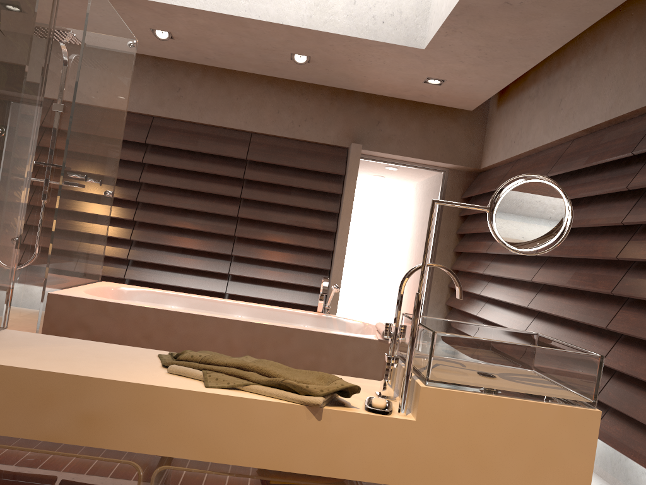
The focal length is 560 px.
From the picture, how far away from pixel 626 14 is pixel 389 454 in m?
3.31

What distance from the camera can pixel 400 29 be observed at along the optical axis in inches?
160

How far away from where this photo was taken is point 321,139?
5595 mm

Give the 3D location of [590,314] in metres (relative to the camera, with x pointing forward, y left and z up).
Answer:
(3.20, -1.53, -0.41)

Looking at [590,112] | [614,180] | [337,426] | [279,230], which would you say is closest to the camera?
[337,426]

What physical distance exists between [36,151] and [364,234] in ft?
10.6

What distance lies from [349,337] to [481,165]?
128 inches

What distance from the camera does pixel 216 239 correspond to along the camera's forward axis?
5518 mm

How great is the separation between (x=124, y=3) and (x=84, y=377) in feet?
11.9

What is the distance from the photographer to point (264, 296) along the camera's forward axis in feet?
18.0

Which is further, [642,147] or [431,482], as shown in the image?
[642,147]

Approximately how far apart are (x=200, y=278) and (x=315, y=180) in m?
1.49

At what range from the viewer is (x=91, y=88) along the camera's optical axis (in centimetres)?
321

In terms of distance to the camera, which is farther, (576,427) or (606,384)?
(606,384)

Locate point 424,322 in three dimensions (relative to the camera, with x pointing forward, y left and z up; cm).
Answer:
(160, -29, -23)

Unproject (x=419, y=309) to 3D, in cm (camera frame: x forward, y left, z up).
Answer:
(128, -22, -15)

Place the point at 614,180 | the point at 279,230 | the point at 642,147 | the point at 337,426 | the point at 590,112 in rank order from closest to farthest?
the point at 337,426 → the point at 642,147 → the point at 614,180 → the point at 590,112 → the point at 279,230

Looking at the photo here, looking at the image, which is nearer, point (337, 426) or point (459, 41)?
point (337, 426)

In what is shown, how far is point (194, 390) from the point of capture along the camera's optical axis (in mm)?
1228

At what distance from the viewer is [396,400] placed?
1403mm

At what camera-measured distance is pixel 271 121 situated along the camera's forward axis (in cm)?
556

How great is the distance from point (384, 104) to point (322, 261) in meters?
1.69

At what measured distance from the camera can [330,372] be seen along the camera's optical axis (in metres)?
3.11
